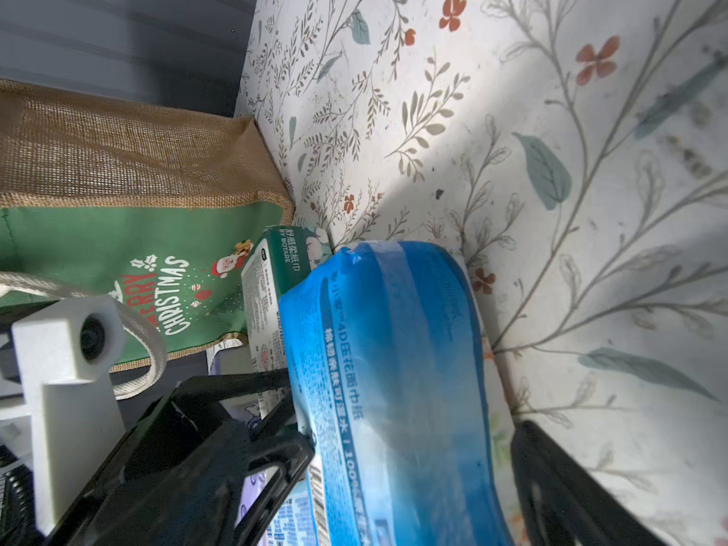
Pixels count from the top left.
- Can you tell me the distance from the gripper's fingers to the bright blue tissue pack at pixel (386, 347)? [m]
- 0.026 m away.
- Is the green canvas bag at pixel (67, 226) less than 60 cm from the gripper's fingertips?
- yes
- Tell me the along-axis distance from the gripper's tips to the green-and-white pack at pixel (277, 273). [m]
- 0.130 m ahead.
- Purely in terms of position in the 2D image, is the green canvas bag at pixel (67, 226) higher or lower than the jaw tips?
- In the 2D image, the green canvas bag at pixel (67, 226) appears higher than the jaw tips.
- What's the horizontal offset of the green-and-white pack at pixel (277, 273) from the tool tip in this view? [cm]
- Roughly 7.5 cm to the left for the green-and-white pack at pixel (277, 273).
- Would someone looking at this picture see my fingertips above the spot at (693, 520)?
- Yes.
